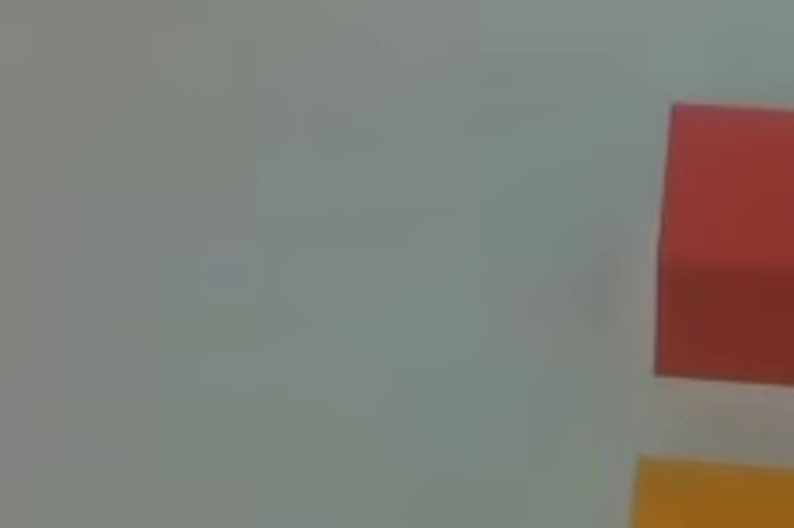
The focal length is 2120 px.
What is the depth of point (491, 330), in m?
0.447
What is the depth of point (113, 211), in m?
0.460
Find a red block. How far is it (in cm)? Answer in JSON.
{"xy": [767, 190], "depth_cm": 41.7}
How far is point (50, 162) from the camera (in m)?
0.467
